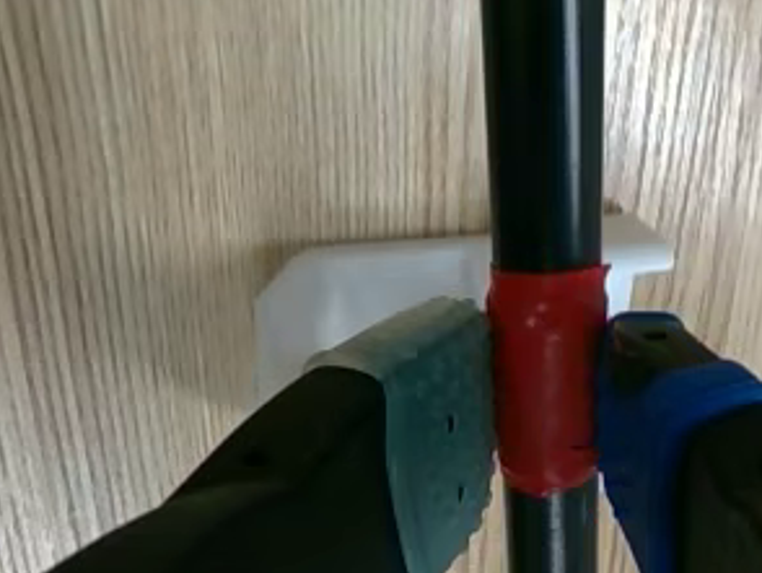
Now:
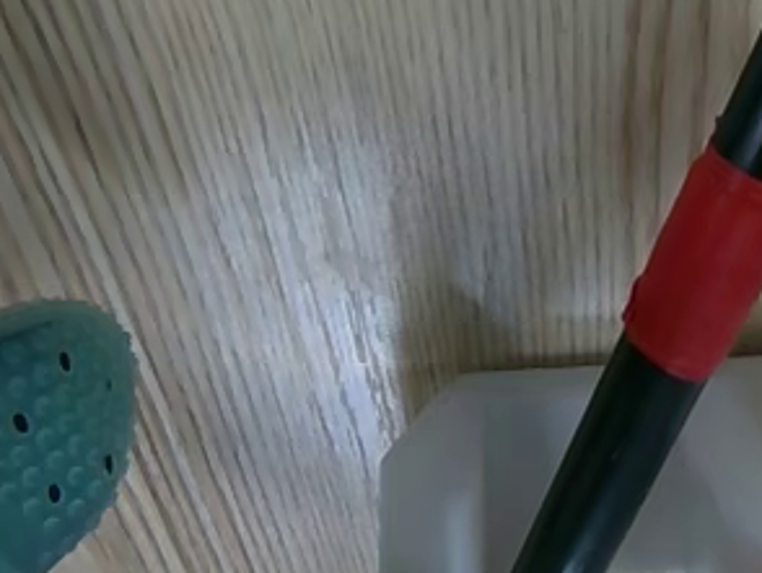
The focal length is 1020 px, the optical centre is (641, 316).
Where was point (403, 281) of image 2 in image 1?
[264, 167]
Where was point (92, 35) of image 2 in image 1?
out of view
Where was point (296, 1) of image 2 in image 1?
out of view
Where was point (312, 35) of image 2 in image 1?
out of view
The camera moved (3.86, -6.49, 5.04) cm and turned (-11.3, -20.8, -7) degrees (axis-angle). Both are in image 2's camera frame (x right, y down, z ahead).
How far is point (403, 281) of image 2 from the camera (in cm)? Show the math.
In image 1: (264, 167)
Lens distortion: small
With the camera's turn undone = (264, 167) rotated by (11.3, 20.8, 7) degrees = (674, -56)
Disparity in y = -56 - 281 = -337 px
Pixels from centre = -56 - 316 = -372 px
Depth = (focal length * move down - pixels from centre * move ahead) / disparity = (1020 * (-6.49) - (-372) * 5.04) / (-337) = (-6619.8 - (-1874.88)) / (-337) = -4744.92 / (-337) = 14.1 cm
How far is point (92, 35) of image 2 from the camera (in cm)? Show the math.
In image 1: out of view, so can't triangulate
Depth ≈ 11.3 cm
